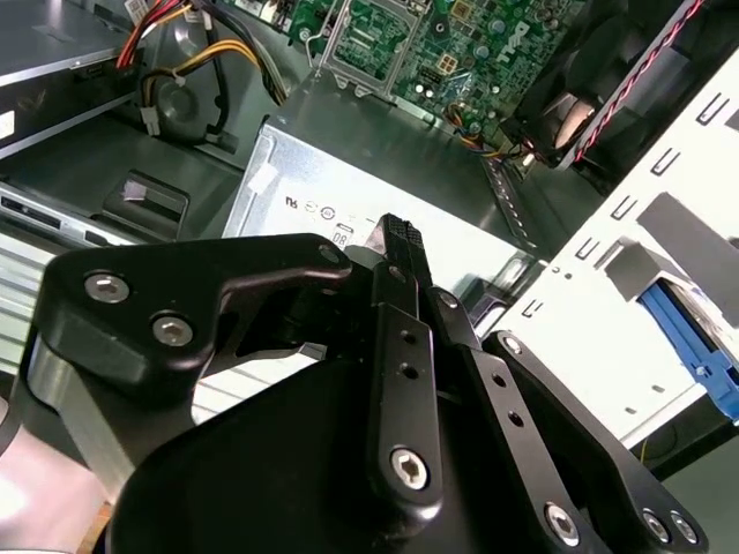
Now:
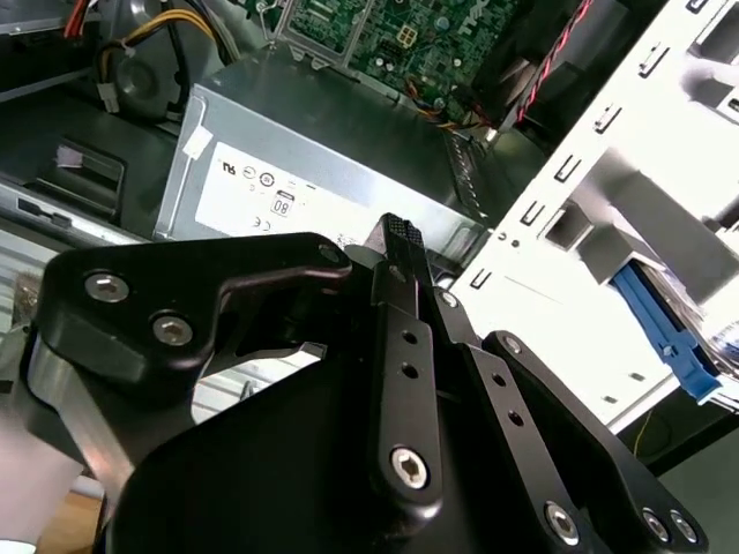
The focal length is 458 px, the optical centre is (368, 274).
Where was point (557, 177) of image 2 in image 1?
[613, 215]
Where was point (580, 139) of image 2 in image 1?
[637, 180]
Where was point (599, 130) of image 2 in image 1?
[657, 173]
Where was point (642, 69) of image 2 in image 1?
[702, 118]
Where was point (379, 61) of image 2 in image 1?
[419, 88]
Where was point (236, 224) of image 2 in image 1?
hidden
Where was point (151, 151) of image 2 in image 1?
[191, 172]
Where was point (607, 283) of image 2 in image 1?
[635, 300]
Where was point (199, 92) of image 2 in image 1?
[268, 132]
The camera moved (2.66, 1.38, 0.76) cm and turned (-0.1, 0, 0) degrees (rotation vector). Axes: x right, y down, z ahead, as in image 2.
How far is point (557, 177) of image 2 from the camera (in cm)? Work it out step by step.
Match in image 1: (613, 215)
Lens distortion: small
Without the rotation = (613, 215) rotated by (0.1, 0, 0) degrees = (613, 214)
Shift in x = 613 − 557 = 56 px
Pixels from centre = 613 − 368 = 245 px
Depth = (focal length × move right − pixels from centre × move ahead) ÷ shift = (458 × 2.66 − 245 × 0.76) ÷ 56 = (1218.28 − 186.2) ÷ 56 = 1032.08 ÷ 56 = 18.4 cm
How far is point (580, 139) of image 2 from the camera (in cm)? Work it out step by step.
Match in image 1: (637, 180)
Lens distortion: small
Without the rotation = (637, 180) rotated by (0.1, 0, 0) degrees = (637, 179)
Shift in x = 637 − 580 = 57 px
Pixels from centre = 637 − 368 = 269 px
Depth = (focal length × move right − pixels from centre × move ahead) ÷ shift = (458 × 2.66 − 269 × 0.76) ÷ 57 = (1218.28 − 204.44) ÷ 57 = 1013.84 ÷ 57 = 17.8 cm
